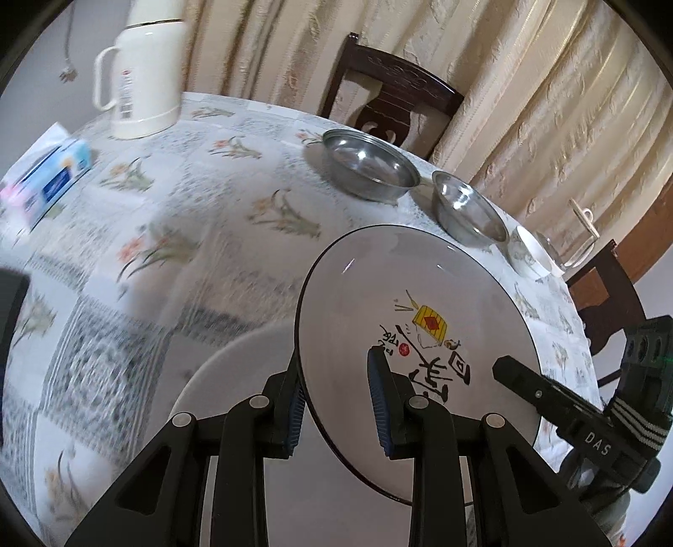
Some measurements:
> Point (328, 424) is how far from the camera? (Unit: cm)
About 9 centimetres from the camera.
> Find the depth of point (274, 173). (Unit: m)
The camera is 0.30 metres from point (274, 173).
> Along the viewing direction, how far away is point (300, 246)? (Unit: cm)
Looks like 24 centimetres.
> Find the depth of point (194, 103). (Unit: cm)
It's roughly 35 centimetres from the lens.
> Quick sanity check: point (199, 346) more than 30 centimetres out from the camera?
no
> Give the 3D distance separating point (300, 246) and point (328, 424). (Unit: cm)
Around 18 centimetres.
